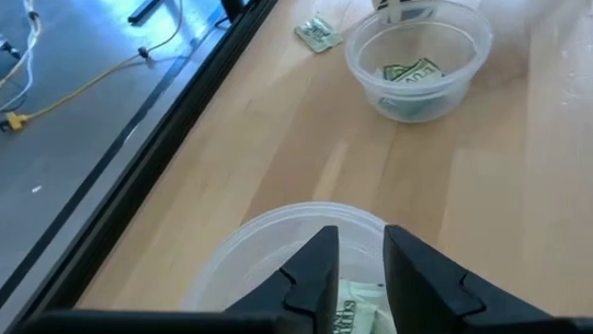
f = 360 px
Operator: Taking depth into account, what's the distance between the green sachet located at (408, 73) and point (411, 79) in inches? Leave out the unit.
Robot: 0.3
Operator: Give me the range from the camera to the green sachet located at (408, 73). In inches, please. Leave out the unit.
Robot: 12.1
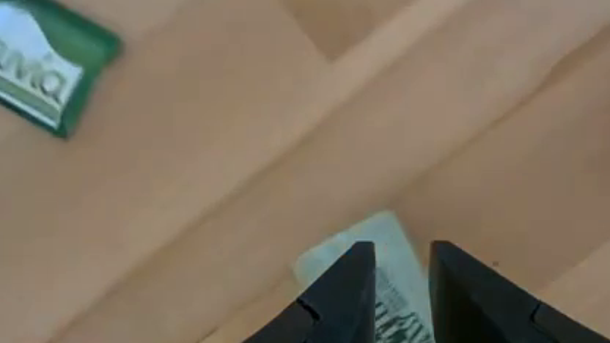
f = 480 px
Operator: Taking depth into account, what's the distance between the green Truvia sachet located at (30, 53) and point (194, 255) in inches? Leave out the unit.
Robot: 3.6
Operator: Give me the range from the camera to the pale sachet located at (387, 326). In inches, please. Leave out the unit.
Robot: 5.4
